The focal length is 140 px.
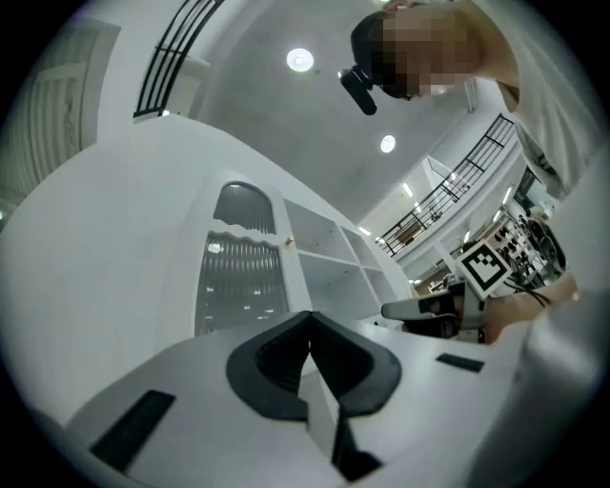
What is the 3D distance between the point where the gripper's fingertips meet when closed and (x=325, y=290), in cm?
68.8

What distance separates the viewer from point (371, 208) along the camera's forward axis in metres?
6.009

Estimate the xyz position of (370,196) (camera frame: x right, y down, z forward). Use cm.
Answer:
(270.5, -196.6, 576.7)

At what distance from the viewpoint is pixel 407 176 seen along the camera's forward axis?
16.273 feet

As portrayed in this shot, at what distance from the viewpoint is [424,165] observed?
4722 mm

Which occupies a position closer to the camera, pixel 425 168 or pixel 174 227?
pixel 174 227

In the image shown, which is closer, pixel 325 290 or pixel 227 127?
pixel 325 290

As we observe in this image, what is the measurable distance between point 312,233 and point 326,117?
15.093ft

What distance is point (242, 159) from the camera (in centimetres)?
128.9

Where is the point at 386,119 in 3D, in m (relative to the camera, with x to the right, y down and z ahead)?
(2.621, -4.079, 3.556)

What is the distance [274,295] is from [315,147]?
16.836 ft

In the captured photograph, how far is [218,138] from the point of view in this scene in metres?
1.316

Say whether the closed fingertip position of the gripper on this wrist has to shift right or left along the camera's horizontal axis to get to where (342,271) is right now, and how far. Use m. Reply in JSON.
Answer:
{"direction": "right", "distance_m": 0.160}

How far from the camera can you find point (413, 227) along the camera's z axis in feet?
14.217

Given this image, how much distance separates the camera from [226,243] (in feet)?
0.996

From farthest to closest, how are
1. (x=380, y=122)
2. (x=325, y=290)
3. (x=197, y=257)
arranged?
(x=380, y=122), (x=325, y=290), (x=197, y=257)

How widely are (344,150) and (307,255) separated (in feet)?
17.238

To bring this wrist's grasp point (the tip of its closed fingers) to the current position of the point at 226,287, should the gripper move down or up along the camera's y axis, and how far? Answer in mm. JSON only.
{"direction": "down", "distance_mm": 31}

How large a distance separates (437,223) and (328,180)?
3954 millimetres

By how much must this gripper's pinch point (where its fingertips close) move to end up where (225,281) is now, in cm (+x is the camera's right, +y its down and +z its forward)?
(-16.5, 2.2, 14.1)

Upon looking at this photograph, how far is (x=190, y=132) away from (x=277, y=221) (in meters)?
1.627

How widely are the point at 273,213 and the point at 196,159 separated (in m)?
0.953

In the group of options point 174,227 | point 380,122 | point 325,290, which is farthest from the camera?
point 380,122

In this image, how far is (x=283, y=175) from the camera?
5.451 feet

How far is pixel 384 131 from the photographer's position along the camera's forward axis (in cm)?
386.0

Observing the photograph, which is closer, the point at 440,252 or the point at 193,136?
the point at 193,136

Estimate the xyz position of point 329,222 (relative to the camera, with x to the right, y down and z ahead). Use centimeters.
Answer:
(13.2, -12.0, 85.5)
